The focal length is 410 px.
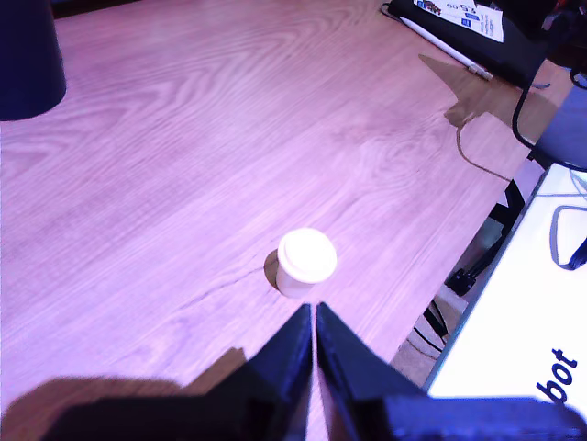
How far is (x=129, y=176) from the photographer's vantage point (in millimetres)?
300

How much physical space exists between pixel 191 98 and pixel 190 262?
0.542 feet

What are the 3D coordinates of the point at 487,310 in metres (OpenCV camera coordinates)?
(0.145, 0.066, 0.316)

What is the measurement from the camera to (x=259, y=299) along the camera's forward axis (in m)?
0.271

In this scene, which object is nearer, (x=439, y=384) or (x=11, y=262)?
(x=11, y=262)

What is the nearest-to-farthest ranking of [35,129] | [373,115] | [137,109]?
1. [35,129]
2. [137,109]
3. [373,115]

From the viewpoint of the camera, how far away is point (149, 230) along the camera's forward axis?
0.279m

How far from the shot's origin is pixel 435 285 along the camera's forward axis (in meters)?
0.316

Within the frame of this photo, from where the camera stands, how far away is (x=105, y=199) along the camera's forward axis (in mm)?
284

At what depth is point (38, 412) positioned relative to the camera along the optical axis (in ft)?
0.671

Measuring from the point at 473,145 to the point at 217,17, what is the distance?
1.004 feet

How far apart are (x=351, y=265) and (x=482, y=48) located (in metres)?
0.400

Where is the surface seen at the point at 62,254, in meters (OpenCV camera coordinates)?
(-0.142, 0.018, 0.254)

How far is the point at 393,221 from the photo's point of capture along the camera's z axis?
1.127ft

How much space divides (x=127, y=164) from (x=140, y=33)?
17.1cm

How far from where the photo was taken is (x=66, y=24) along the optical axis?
0.381 meters

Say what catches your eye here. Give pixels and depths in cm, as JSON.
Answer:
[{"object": "cup", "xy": [29, 64], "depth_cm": 28.0}, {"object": "capsule", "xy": [304, 262], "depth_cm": 25.0}, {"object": "pen", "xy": [445, 48], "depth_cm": 54.0}]

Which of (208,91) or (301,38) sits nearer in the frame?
(208,91)
